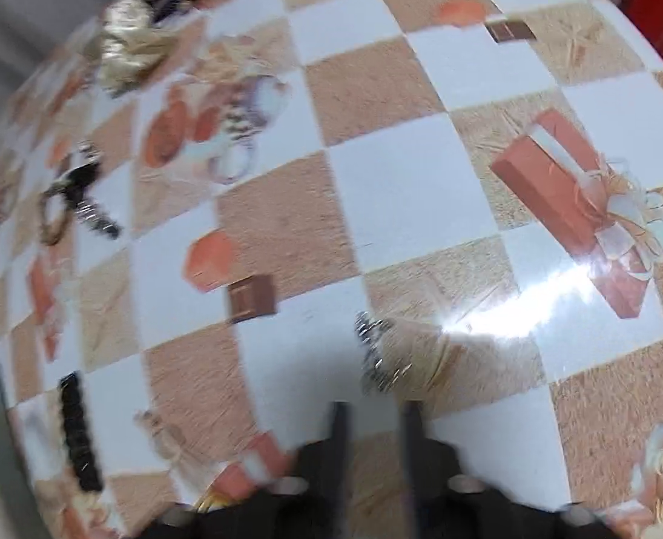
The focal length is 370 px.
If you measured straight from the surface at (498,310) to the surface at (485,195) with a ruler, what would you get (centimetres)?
Approximately 5.1 centimetres
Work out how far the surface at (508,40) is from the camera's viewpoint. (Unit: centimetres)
Approximately 16.6 centimetres
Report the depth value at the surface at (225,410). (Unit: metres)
Approximately 0.165 metres
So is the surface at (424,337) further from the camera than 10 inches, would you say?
No
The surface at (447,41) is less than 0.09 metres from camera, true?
No
